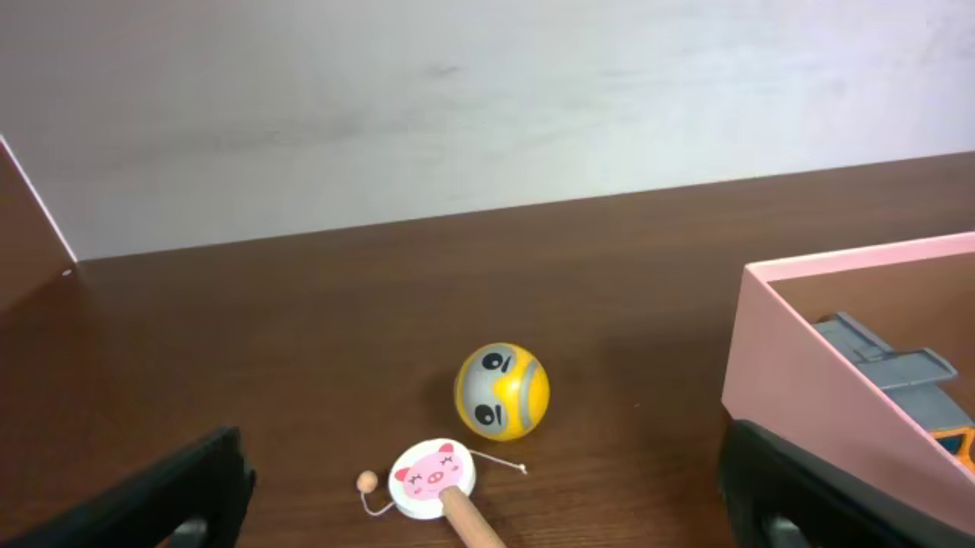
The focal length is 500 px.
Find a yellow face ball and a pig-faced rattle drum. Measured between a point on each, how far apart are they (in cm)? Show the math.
Yellow face ball: pixel (503, 379), depth ≈ 28.2 cm
Pig-faced rattle drum: pixel (431, 474), depth ≈ 28.3 cm
Offset across the image ≈ 6.8 cm
Depth offset = 28.3 − 28.2 = 0.1 cm
Straight-line distance = √(offset across the image² + depth offset²) = √(6.8² + 0.1²) = 6.8 cm
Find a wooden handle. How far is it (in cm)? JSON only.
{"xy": [462, 519], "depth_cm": 25.5}
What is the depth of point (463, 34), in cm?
53.8
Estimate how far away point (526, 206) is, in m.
0.64
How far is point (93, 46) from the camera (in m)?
0.54
